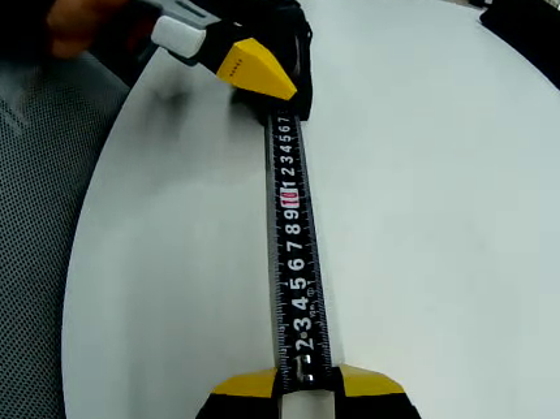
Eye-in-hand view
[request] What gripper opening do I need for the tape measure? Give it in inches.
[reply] about 0.9 inches
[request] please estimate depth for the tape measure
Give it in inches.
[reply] about 4.5 inches
